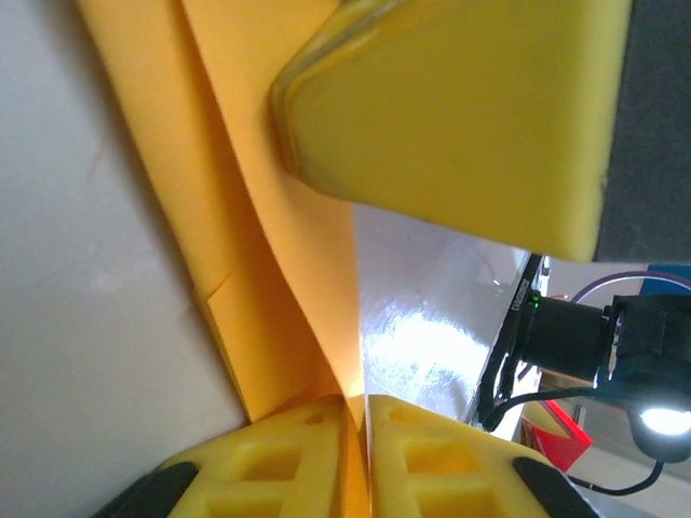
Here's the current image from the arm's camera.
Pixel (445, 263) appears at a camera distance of seventeen centimetres.
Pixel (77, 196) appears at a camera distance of five centimetres.
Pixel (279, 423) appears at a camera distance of eight centimetres.
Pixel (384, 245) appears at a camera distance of twelve centimetres.
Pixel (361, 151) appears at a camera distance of five centimetres.
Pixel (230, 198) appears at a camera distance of six centimetres.
